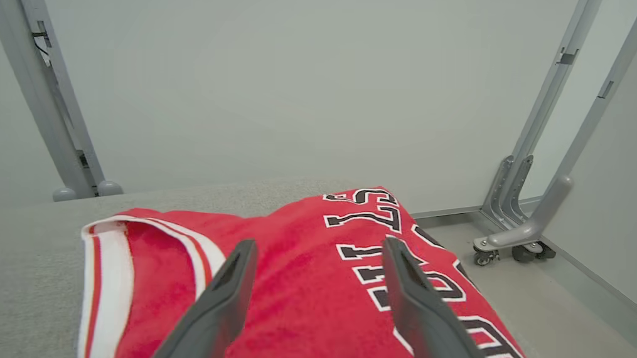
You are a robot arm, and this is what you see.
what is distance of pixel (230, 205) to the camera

approx. 0.326m

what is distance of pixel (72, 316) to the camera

approx. 0.186m

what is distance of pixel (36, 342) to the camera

approx. 0.167m

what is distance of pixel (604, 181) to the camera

approx. 0.538m

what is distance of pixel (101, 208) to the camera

approx. 0.309m

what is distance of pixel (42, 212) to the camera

approx. 0.299m

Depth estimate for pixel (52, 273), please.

approx. 0.218m

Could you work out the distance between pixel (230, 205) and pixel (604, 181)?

approx. 0.632m

